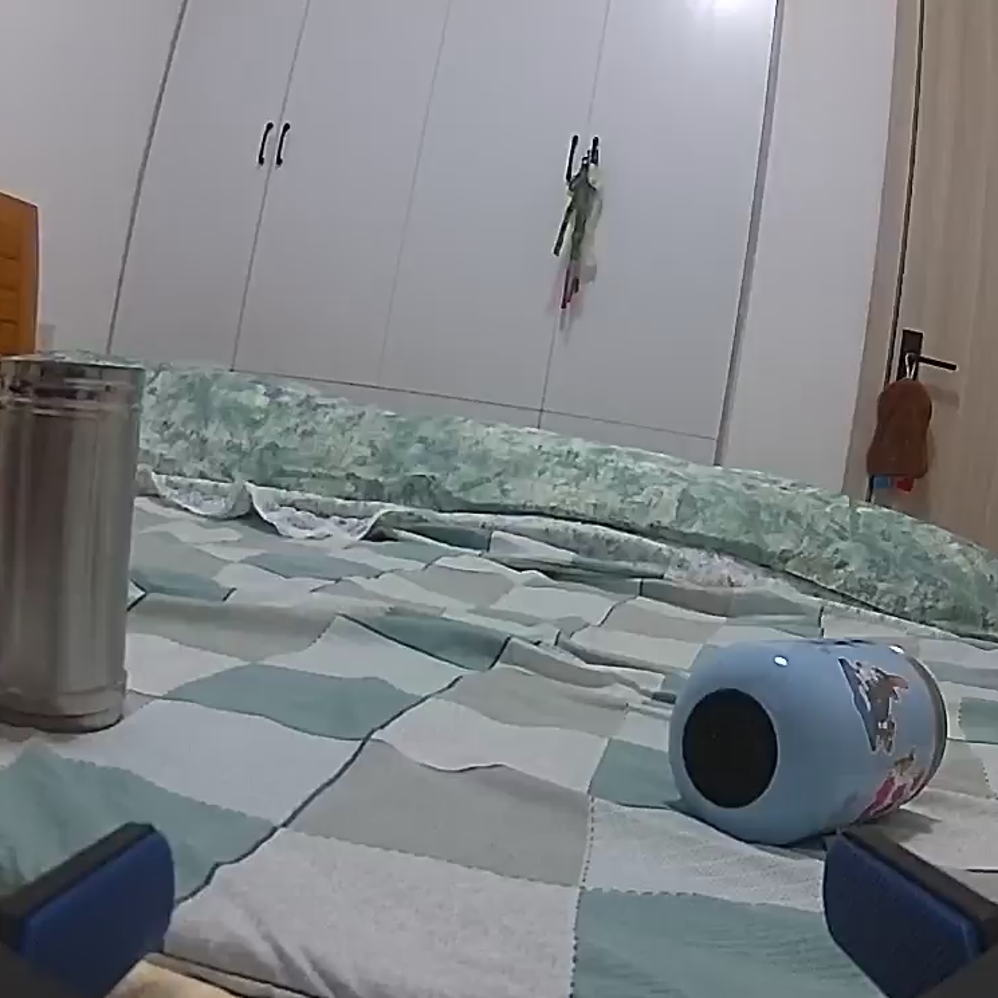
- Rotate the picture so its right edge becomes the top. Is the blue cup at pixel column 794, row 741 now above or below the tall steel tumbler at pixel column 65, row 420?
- Above
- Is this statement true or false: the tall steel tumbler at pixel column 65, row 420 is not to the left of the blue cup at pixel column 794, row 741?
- False
